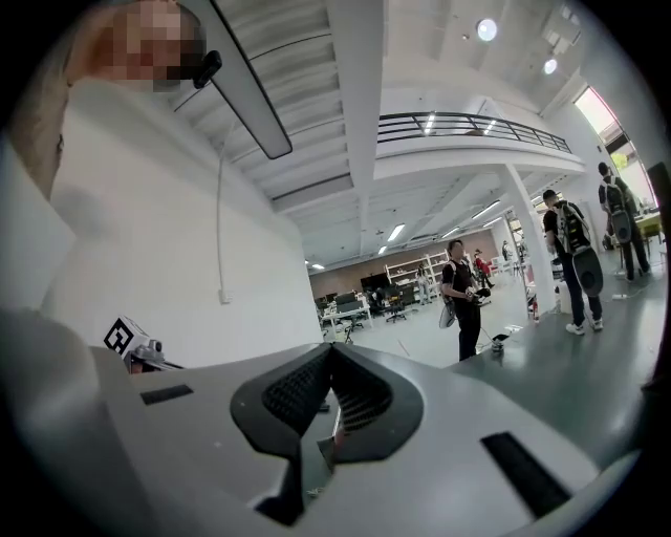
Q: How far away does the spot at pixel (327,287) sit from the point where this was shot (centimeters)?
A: Roughly 524.1 centimeters from the viewpoint.
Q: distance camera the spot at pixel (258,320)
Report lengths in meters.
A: It's 1.202 meters away.
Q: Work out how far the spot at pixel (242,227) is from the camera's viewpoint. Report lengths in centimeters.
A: 128.5 centimeters.
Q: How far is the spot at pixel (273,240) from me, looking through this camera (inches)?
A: About 72.6 inches from the camera.
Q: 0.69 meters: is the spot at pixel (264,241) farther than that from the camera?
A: Yes.
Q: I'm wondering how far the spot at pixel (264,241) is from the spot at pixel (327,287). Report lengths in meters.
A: Straight line: 3.772 meters.
